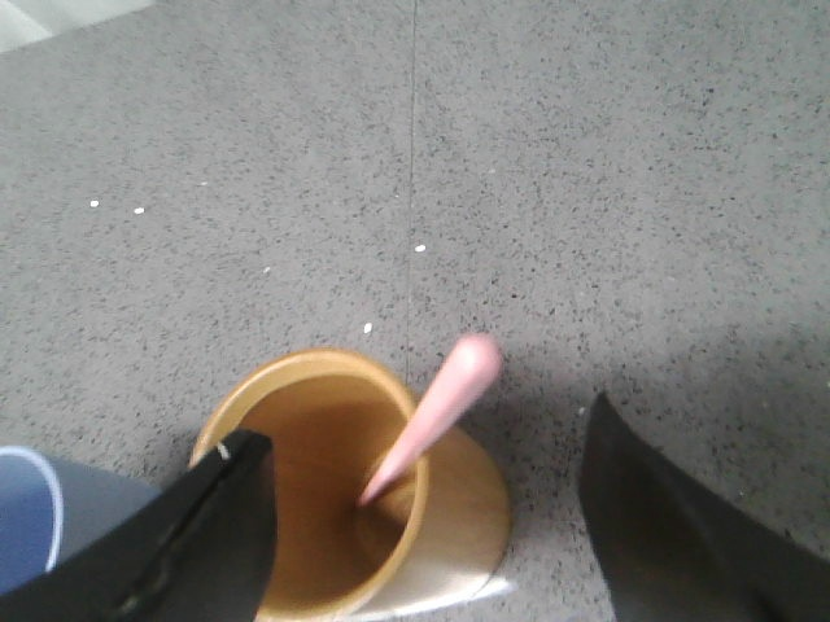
Operator: Am I, at my fingertips, closer than 10cm to the cup at (422, 550)?
Robot: yes
